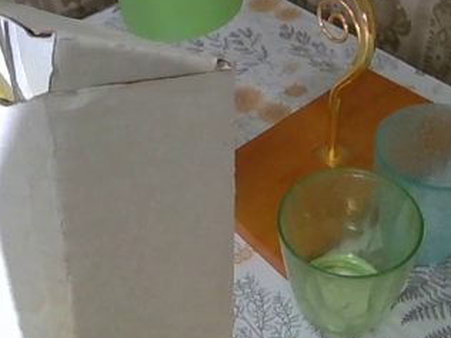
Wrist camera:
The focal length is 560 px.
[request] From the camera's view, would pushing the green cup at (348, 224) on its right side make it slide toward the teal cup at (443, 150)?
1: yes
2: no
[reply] 2
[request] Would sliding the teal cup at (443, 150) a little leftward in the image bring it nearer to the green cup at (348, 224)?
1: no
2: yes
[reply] 2
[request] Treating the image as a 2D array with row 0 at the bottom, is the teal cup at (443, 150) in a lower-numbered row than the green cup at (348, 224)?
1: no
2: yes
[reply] 1
